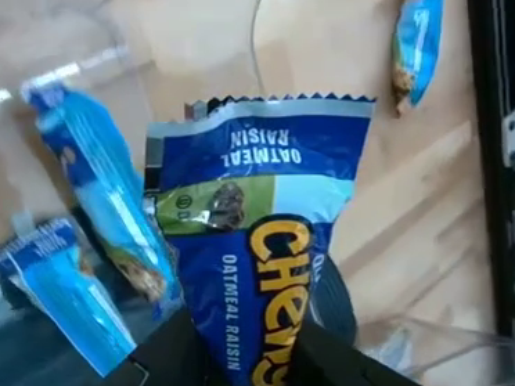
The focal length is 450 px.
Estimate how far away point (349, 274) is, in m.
0.370
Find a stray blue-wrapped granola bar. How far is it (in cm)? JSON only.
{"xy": [420, 22], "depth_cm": 33.8}
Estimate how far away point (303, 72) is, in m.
0.307
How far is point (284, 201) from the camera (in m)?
0.073
